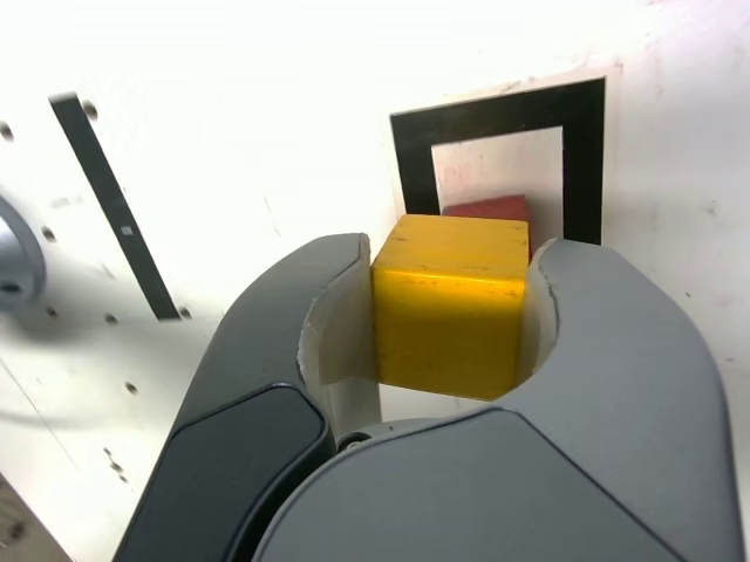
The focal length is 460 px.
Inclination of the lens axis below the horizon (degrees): 59°
